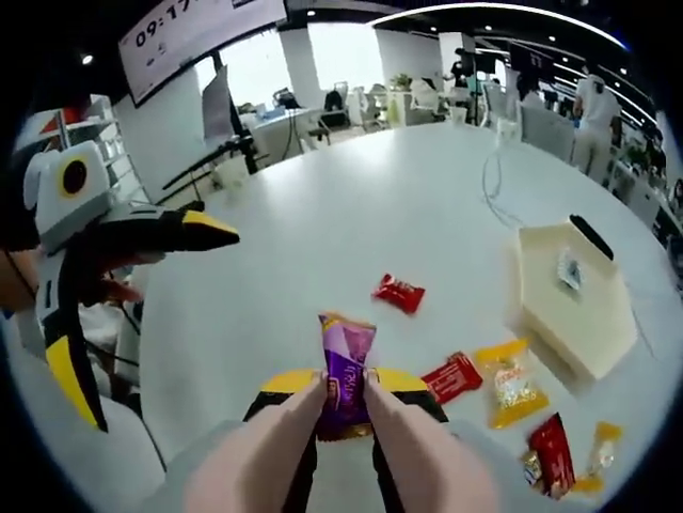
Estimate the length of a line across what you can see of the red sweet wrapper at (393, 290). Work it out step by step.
Actual size ~ 4.4 cm
Endpoints: (379, 284), (420, 303)
Size in the image = sqrt((420 - 379)**2 + (303 - 284)**2) = 45 px
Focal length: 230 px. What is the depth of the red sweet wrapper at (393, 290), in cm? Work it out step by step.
Distance from the camera = focal length * actual size / size in the image = 230 * 4.4 / 45 = 22.5 cm
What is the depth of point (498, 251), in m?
0.232
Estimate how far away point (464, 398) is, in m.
0.135
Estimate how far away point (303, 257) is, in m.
0.275
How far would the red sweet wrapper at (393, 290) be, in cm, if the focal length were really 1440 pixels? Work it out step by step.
Distance from the camera = focal length * actual size / size in the image = 1440 * 4.4 / 45 = 140.8 cm
